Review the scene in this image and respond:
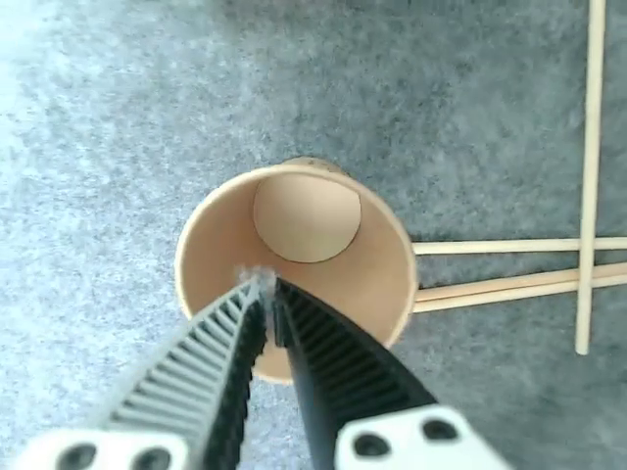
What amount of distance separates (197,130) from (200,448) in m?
0.17

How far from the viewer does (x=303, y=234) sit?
0.23 m

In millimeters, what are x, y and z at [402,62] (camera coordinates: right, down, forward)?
(45, -79, 206)

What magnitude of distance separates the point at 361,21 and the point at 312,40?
0.078ft

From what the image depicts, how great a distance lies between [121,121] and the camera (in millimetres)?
220

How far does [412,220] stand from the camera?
23.1cm

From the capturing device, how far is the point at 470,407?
0.27 meters

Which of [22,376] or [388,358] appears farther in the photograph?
[22,376]

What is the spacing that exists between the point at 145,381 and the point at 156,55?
6.63 inches

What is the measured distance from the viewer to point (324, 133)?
0.721ft

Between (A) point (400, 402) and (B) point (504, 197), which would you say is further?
(B) point (504, 197)

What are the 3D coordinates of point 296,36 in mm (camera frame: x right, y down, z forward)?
(-4, -90, 205)

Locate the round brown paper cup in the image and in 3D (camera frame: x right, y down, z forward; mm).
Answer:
[309,220], at (2, -6, 228)

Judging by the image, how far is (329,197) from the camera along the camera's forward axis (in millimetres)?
223

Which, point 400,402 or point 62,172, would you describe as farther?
point 62,172

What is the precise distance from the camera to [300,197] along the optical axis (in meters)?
0.22

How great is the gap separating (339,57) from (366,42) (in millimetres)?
14

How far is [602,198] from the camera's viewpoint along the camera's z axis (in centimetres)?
22.0
